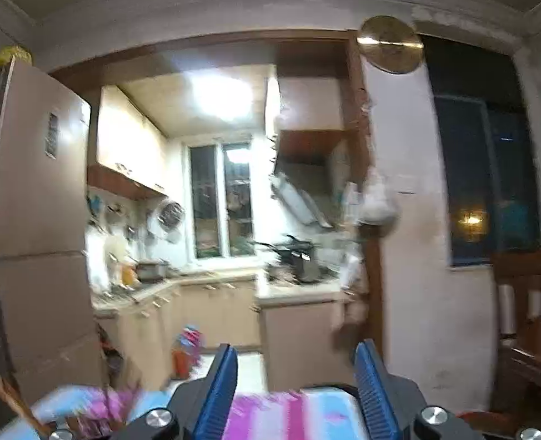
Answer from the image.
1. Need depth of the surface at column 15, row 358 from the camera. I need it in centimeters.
Its depth is about 79.9 cm.
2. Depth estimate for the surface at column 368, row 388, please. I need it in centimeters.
I'd estimate 9.4 cm.
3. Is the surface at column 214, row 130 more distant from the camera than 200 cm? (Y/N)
Y
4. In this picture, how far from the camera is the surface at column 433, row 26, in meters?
The depth is 1.637 m.
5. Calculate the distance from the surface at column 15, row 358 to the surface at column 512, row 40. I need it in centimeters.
About 304.8 cm, straight-line.
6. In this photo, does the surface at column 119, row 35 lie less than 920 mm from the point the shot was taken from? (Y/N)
N
